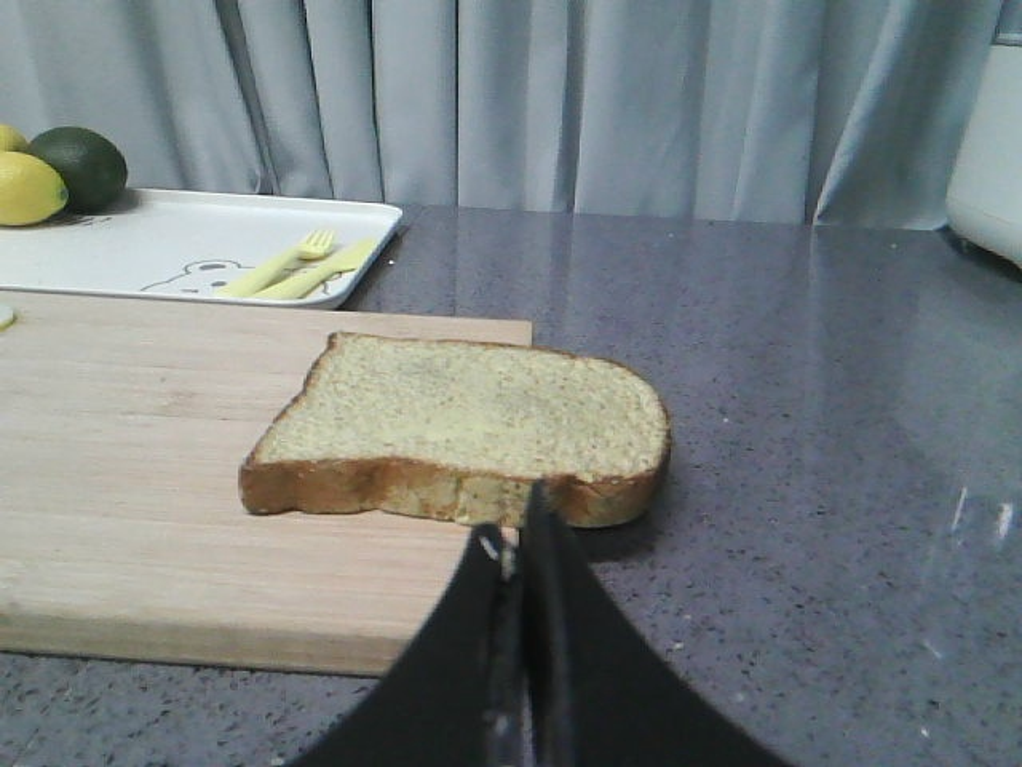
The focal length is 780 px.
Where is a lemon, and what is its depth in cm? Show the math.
Pixel: (34, 192)
Opposite edges: (34, 157), (34, 222)
Apparent size = 222 - 157 = 65 px
True size ≈ 4.8 cm
Distance from the camera = focal length · true size / apparent size = 780 · 4.8 / 65 = 57.6 cm
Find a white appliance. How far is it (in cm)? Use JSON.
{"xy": [984, 190], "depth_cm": 60.1}
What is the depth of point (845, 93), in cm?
69.9
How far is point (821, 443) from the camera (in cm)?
35.2
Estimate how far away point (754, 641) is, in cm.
23.4
